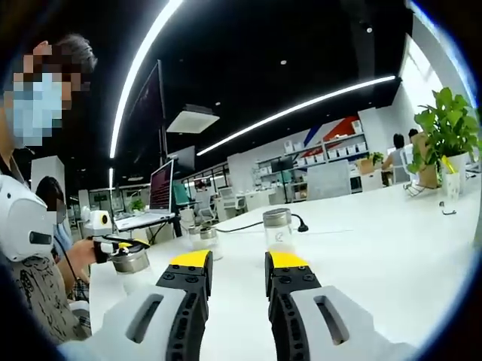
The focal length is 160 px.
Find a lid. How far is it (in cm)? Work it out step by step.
Pixel: (279, 217)
Endpoints: (262, 220), (291, 215)
Span in the image = sqrt((291 - 262)**2 + (220 - 215)**2) = 29 px
Real span ~ 5.4 cm
Depth = focal length * real span / span in the image = 160 * 5.4 / 29 = 29.8 cm
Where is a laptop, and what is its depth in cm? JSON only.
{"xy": [136, 222], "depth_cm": 56.4}
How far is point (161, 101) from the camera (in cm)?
53.8
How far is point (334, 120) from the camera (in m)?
4.189
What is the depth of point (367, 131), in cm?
339.3
